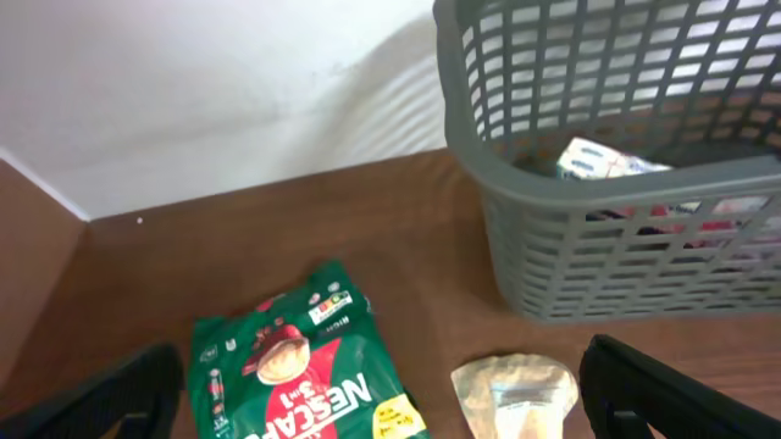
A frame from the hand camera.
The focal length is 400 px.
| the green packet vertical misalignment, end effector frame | 23.3 cm down. |
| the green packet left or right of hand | Left. |
